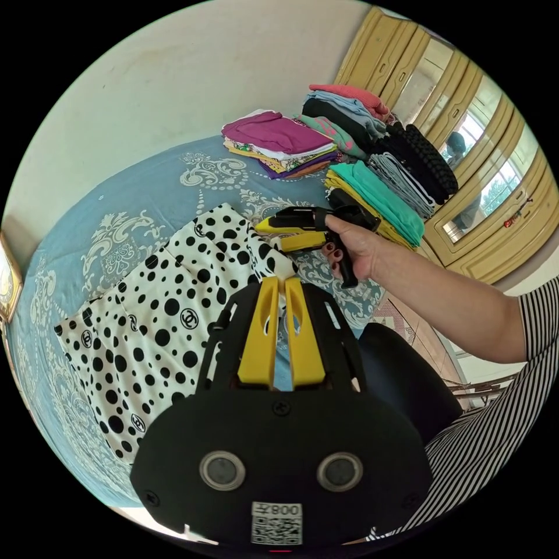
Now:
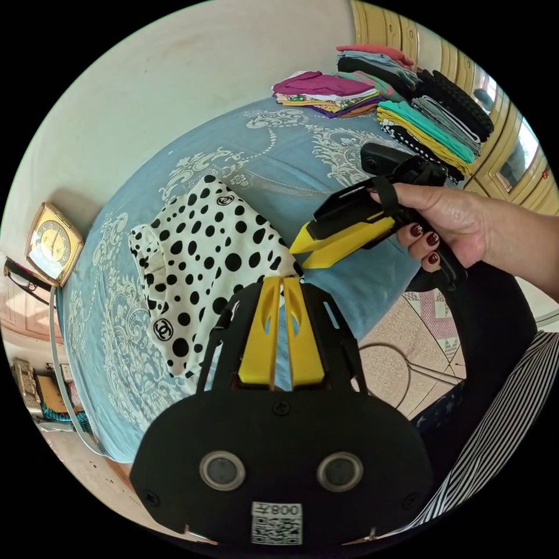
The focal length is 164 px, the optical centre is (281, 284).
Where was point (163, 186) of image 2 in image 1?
[85, 252]
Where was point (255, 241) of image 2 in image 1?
[165, 375]
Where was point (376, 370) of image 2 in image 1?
hidden
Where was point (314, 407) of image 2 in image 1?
on the gripper
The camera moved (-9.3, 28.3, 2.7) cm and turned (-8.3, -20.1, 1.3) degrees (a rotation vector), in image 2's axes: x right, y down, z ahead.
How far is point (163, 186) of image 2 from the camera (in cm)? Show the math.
Same point in image 1: (85, 252)
Lens distortion: too large to triangulate
Depth ≈ 58.1 cm
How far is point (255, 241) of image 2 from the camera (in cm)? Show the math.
Same point in image 1: (165, 375)
Lens distortion: too large to triangulate
Depth ≈ 39.3 cm
